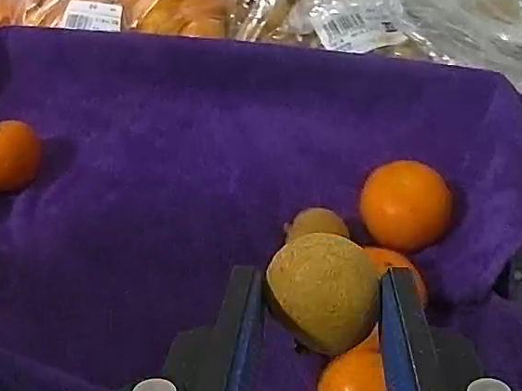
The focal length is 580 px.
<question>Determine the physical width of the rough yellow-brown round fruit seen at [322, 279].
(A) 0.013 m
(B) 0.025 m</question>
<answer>B</answer>
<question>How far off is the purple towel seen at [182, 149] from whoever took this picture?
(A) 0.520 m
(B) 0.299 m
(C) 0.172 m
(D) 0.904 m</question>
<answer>B</answer>
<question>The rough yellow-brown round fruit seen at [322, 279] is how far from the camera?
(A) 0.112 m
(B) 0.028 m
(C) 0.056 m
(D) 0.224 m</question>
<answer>A</answer>
